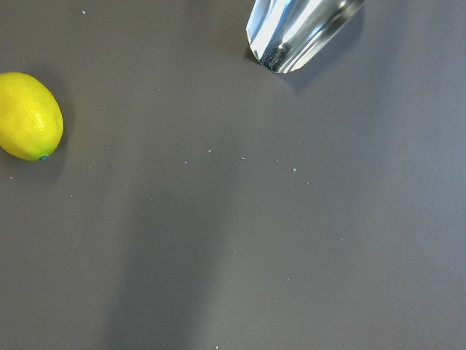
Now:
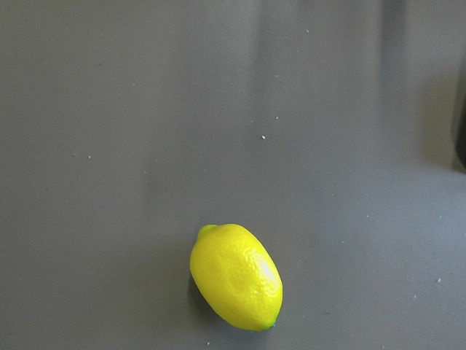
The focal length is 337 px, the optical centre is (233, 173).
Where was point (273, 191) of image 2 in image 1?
[83, 59]
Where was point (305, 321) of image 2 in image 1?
[90, 169]
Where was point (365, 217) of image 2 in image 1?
[157, 90]
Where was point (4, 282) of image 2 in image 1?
out of view
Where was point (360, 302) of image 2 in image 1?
[139, 160]
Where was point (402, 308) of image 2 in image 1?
[173, 170]
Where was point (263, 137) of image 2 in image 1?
[84, 12]
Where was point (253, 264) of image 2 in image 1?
[14, 95]
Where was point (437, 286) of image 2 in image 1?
[206, 155]
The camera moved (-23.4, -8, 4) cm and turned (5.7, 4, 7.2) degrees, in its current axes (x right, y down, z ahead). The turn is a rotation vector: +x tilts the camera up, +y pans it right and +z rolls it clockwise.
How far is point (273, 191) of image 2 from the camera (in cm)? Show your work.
Match in image 1: (83, 59)
Lens distortion: small
Corrected for the turn = (83, 59) rotated by (-5.7, -4, -7.2) degrees = (47, 113)
Shift in x = 47 - 273 = -226 px
Pixels from centre = 47 - 233 = -186 px
Depth = (focal length * move right - pixels from centre * move ahead) / shift = (337 * (-23.4) - (-186) * 4) / (-226) = (-7885.8 - (-744)) / (-226) = -7141.8 / (-226) = 31.6 cm
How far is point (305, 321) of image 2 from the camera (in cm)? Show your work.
Match in image 1: (90, 169)
Lens distortion: small
Corrected for the turn = (90, 169) rotated by (-5.7, -4, -7.2) degrees = (63, 223)
Shift in x = 63 - 305 = -242 px
Pixels from centre = 63 - 233 = -170 px
Depth = (focal length * move right - pixels from centre * move ahead) / shift = (337 * (-23.4) - (-170) * 4) / (-242) = (-7885.8 - (-680)) / (-242) = -7205.8 / (-242) = 29.8 cm
